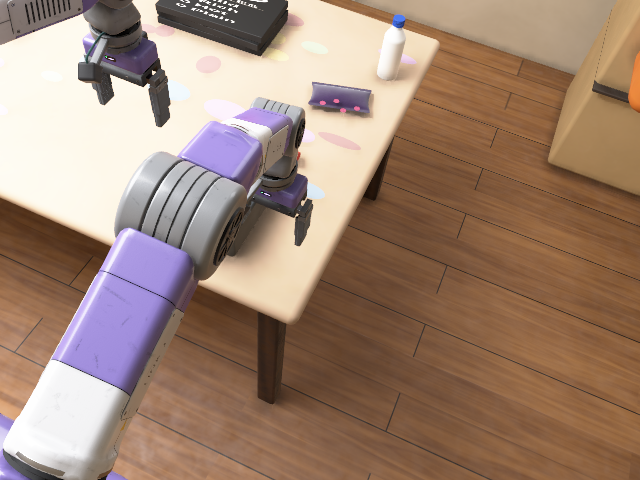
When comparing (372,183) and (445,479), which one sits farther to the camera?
(372,183)

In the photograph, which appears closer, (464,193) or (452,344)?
(452,344)

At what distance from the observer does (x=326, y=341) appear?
2.023 m

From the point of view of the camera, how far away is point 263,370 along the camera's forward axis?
1672 mm

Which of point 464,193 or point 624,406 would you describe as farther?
point 464,193

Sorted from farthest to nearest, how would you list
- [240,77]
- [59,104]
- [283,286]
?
[240,77]
[59,104]
[283,286]

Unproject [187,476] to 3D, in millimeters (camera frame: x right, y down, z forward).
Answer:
(-394, 703, 1736)

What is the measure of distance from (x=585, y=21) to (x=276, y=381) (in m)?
2.258

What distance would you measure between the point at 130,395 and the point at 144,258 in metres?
0.111

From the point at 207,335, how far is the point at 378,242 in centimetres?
74.7

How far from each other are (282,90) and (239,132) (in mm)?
1103

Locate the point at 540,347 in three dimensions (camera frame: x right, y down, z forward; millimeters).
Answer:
(786, 383, 2082)

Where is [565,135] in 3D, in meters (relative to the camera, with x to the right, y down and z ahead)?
(1.032, -0.439, 2.453)

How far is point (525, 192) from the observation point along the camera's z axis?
98.31 inches

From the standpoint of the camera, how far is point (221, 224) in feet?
1.602

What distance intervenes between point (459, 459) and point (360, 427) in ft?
1.061

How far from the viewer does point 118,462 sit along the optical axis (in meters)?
1.741

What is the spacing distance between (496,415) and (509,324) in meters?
0.353

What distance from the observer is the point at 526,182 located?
8.303ft

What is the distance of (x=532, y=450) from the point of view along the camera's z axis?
6.134 ft

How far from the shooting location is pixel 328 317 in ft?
6.812

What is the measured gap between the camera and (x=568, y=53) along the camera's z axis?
2914 millimetres

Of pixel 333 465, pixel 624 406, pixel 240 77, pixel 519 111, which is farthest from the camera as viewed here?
pixel 519 111
